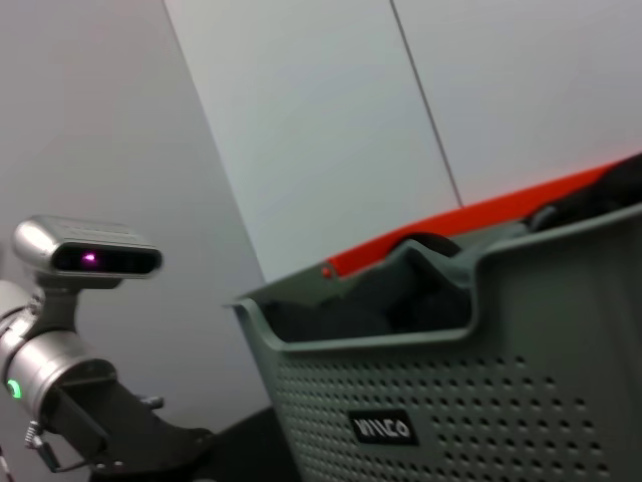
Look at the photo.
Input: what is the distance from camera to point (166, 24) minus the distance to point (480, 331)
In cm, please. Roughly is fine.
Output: Depth difference is 62 centimeters.
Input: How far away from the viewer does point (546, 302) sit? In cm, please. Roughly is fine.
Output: It's 26 centimeters away.
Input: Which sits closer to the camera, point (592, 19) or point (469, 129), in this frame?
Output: It's point (592, 19).
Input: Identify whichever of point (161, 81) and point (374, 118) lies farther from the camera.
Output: It would be point (161, 81).
